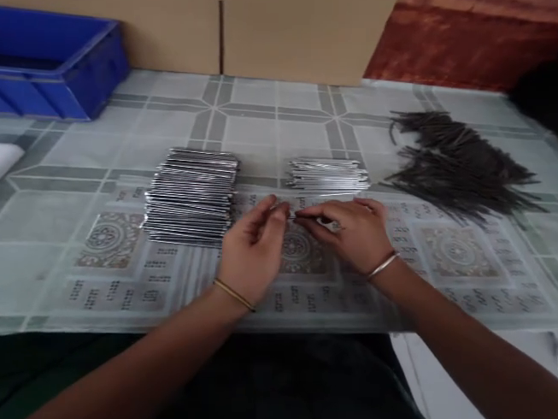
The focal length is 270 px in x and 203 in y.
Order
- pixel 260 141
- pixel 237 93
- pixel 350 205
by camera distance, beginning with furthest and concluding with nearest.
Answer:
pixel 237 93
pixel 260 141
pixel 350 205

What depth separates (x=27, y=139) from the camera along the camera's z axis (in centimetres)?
41.4

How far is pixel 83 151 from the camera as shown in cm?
42.3

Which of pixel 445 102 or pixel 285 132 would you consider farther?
pixel 445 102

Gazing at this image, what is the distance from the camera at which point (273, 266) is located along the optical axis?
0.272m

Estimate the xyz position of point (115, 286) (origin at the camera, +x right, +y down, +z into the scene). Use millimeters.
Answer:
(-188, 114, 330)

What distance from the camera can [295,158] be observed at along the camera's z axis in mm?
478

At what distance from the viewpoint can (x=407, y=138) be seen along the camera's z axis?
0.566 m

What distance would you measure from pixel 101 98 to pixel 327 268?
0.551 metres

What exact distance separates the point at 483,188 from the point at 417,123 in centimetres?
21.0

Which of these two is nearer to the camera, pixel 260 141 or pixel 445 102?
pixel 260 141

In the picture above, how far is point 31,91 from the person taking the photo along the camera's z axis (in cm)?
36.5

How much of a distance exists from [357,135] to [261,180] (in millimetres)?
264

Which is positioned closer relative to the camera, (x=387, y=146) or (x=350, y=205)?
(x=350, y=205)

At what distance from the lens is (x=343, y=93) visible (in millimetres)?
624

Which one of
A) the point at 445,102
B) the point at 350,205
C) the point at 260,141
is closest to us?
the point at 350,205

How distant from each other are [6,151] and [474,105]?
3.268ft

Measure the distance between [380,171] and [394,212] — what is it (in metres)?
0.106

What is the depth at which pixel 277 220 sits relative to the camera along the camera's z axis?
310mm

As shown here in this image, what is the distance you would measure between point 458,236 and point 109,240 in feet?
1.667

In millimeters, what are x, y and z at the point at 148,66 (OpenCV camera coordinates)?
(-302, -437, 552)

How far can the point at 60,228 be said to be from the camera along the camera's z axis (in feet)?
1.163

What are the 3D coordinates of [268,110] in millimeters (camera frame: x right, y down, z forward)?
(-22, -283, 545)
